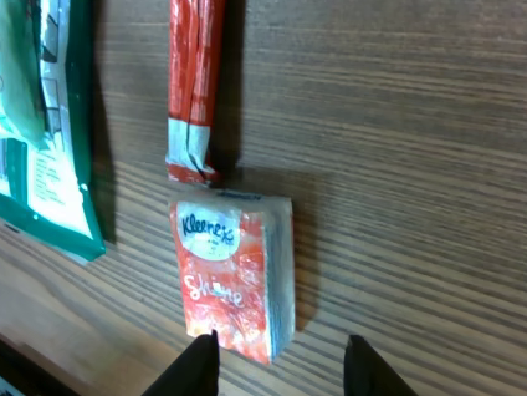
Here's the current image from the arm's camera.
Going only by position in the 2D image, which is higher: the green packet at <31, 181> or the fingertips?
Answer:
the green packet at <31, 181>
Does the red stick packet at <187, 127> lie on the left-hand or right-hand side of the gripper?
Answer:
left
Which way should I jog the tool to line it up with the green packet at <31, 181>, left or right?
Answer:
left
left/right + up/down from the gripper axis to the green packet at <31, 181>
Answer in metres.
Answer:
left by 0.164 meters and down by 0.023 meters
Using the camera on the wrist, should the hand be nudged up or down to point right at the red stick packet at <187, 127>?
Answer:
up
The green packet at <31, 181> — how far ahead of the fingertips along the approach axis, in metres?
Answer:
0.171 meters
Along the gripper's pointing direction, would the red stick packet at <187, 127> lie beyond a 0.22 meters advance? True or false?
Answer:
false
